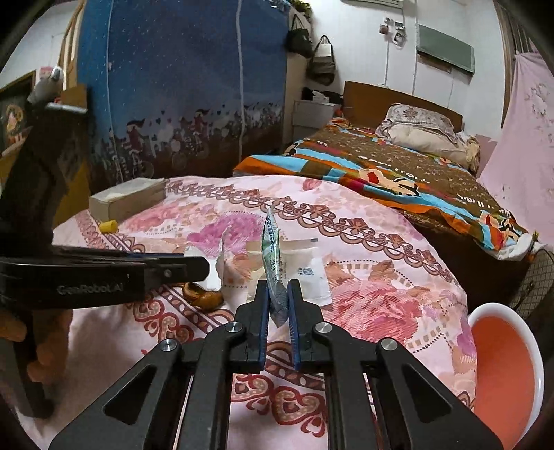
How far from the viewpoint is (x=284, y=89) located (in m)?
1.606

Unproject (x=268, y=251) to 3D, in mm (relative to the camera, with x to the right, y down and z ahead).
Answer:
(-3, 11, 119)

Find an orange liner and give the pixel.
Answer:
(502, 367)

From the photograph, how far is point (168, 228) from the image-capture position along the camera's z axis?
231 mm

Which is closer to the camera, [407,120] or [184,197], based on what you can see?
[184,197]

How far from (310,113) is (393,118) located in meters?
0.828

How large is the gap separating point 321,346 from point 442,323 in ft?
0.456

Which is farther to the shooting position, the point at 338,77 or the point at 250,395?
the point at 338,77

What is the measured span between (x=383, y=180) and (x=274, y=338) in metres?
0.772

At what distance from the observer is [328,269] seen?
18.5 cm

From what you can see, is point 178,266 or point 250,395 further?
point 178,266

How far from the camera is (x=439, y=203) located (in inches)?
23.93

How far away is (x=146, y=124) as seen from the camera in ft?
2.134

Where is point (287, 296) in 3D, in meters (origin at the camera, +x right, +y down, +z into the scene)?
(0.007, 0.033, 0.105)

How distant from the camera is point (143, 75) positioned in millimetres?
528

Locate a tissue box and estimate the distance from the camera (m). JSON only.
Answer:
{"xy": [128, 199], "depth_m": 0.262}

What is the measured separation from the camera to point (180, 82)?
694mm

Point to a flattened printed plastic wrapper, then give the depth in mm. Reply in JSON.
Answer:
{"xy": [273, 270], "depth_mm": 109}

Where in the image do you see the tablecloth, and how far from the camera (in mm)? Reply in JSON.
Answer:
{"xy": [381, 277], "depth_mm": 177}

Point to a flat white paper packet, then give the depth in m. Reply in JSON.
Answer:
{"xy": [308, 273], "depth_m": 0.175}

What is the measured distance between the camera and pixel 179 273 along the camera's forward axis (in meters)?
0.125

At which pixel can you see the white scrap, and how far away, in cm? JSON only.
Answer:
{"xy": [213, 273], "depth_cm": 16.7}

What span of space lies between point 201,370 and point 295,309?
0.162 feet
